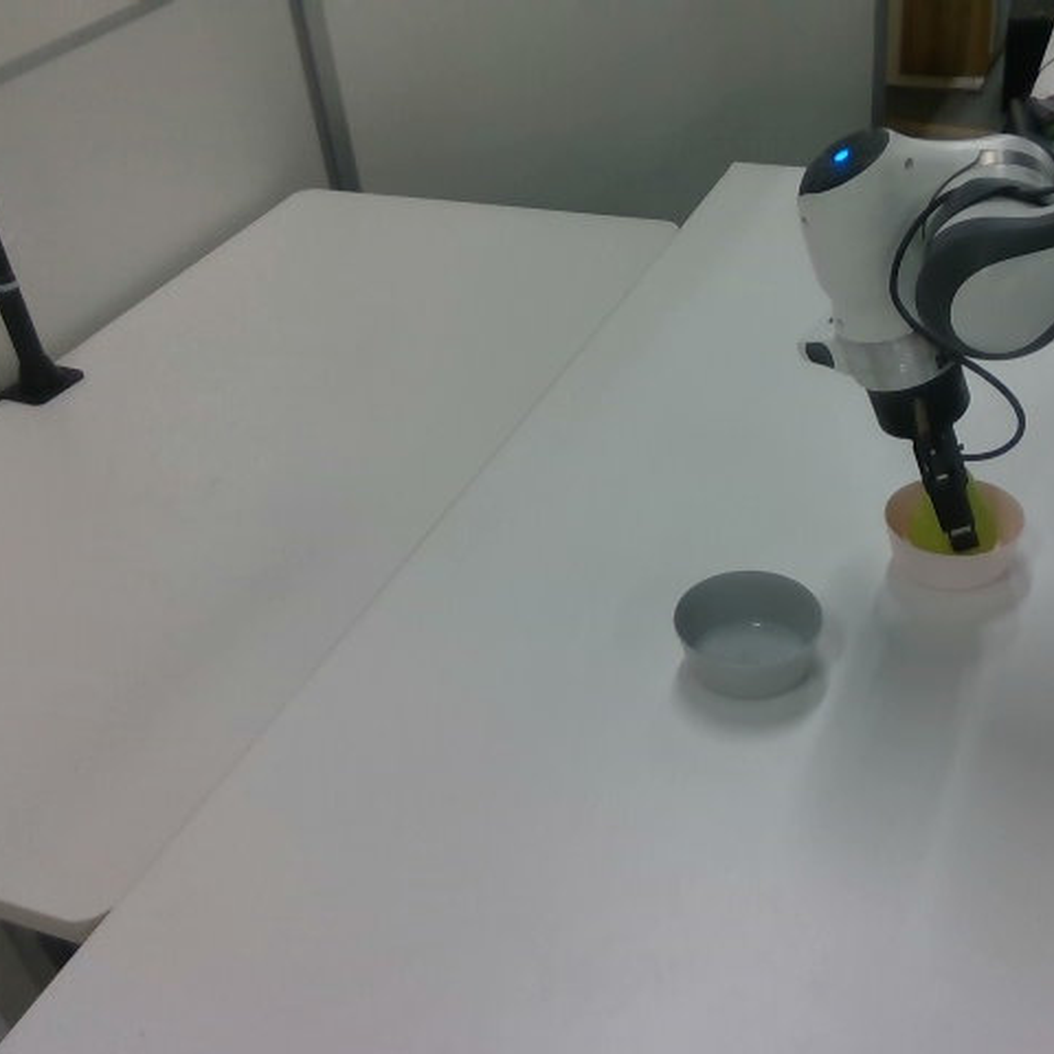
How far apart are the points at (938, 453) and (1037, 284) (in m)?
0.233
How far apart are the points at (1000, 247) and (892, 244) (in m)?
0.108
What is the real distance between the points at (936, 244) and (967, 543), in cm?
30.8
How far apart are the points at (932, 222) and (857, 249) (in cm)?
5.4
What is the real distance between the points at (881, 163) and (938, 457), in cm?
24.7
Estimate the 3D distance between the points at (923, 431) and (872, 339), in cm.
9.5
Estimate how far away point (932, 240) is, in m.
0.880
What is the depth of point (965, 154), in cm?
90.5
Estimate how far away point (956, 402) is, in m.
1.021
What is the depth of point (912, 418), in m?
1.020
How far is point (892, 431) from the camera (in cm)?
104.1
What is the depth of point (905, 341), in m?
0.967
